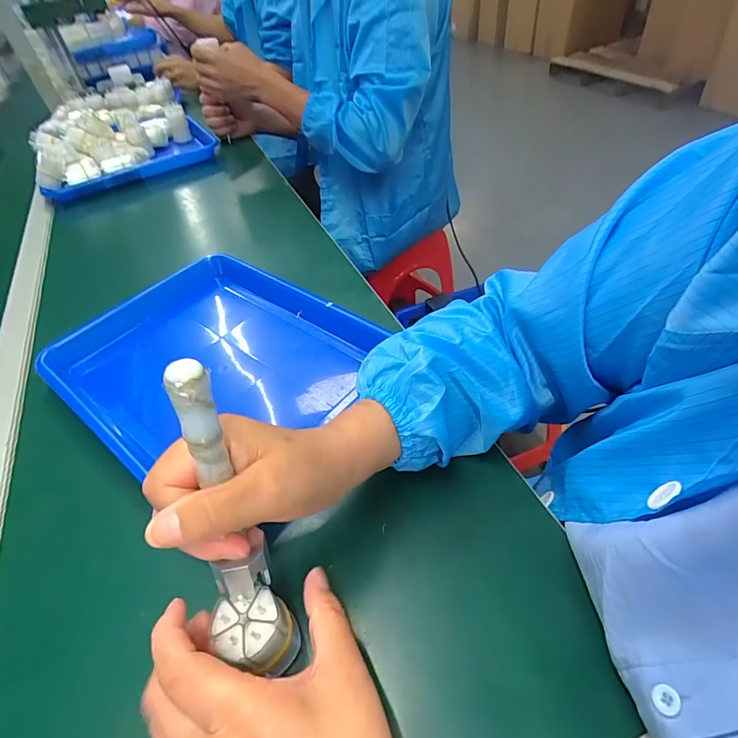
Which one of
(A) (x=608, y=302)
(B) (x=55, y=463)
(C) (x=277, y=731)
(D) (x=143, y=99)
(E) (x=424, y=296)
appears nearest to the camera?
(C) (x=277, y=731)

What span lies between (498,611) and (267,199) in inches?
28.35

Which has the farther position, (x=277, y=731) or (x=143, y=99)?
(x=143, y=99)

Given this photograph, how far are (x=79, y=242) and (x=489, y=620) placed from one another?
3.063 ft

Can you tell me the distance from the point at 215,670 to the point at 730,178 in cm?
33.1

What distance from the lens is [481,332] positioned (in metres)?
0.344

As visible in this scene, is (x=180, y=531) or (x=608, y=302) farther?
(x=608, y=302)

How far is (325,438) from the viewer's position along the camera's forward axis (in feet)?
0.867

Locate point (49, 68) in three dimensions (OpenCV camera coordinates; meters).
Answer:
(-0.869, -0.818, 1.189)

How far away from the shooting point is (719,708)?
0.193 meters

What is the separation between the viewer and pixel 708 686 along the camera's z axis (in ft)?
0.660

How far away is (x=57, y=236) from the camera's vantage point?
2.680 feet

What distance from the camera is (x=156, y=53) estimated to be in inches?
56.23

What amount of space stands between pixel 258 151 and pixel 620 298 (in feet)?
2.731

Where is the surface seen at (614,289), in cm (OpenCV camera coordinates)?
(14.9, -4.8, 26.4)

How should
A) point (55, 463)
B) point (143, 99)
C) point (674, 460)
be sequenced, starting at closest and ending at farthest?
point (674, 460), point (55, 463), point (143, 99)

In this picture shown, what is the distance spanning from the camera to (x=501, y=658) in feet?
0.899

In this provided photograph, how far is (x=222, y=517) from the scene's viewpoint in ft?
0.672

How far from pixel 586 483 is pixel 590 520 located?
0.023 m

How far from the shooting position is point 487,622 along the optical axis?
287mm

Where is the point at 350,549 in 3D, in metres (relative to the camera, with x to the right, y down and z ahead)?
(-0.013, 0.131, 0.317)

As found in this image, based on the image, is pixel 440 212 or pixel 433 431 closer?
pixel 433 431

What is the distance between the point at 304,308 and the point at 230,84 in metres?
0.564
